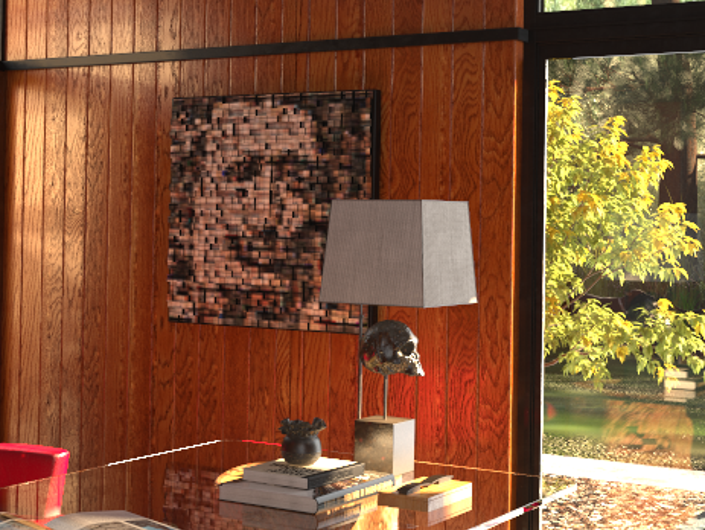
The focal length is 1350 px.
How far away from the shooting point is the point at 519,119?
15.0 ft

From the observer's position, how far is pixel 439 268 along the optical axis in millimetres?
3522

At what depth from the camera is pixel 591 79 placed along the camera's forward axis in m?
4.48

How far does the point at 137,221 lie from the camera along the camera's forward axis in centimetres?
538

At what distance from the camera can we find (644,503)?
174 inches

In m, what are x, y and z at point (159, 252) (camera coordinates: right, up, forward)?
(-0.76, 0.05, 5.33)

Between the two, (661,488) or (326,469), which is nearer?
(326,469)

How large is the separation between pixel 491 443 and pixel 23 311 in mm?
2199

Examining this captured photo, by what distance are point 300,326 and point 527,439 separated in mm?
912

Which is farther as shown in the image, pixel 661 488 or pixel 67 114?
pixel 67 114

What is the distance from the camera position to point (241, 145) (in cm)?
504

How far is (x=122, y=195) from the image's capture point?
5.42 m

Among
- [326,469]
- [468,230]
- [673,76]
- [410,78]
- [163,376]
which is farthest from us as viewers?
[163,376]

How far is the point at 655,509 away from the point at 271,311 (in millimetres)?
1524

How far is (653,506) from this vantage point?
441 centimetres

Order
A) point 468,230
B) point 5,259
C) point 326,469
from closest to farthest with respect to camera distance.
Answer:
1. point 326,469
2. point 468,230
3. point 5,259

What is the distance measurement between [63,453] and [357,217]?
1.06 meters

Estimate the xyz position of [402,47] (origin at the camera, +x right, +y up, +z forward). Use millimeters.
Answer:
(178, 768, 4751)

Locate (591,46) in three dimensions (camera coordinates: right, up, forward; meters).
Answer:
(0.80, 0.73, 4.47)

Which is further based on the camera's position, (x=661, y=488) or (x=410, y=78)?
(x=410, y=78)

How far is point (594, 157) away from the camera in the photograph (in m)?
4.48

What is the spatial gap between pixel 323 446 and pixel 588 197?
4.38ft

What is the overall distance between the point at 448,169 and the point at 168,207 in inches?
48.6
